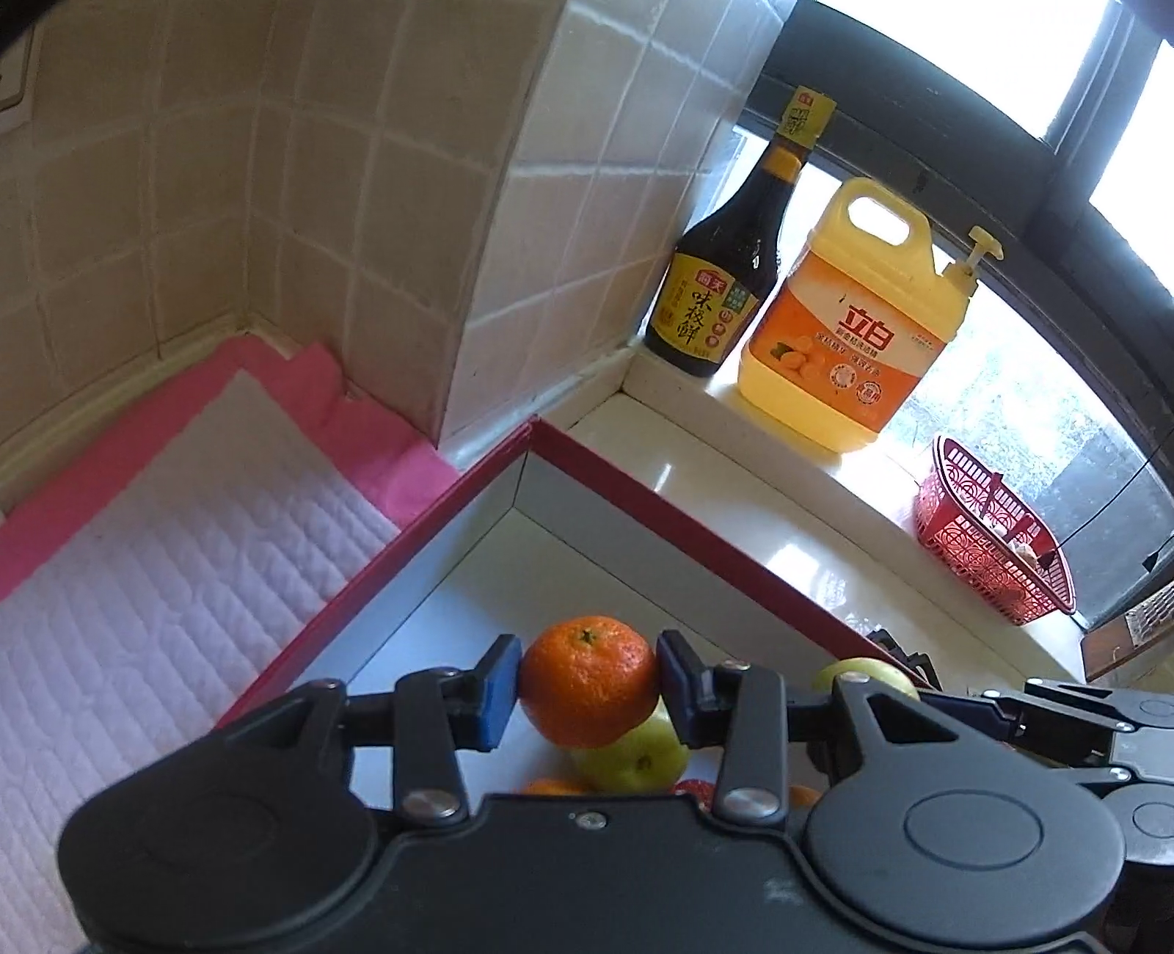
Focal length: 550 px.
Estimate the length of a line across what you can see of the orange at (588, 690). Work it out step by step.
Actual size ≈ 3.4 cm
Edge pixels: (588, 616), (588, 748)
Size in the image = 748 - 616 = 132 px
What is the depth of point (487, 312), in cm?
24.1
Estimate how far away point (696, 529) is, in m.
0.23
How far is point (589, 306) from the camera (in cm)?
33.9
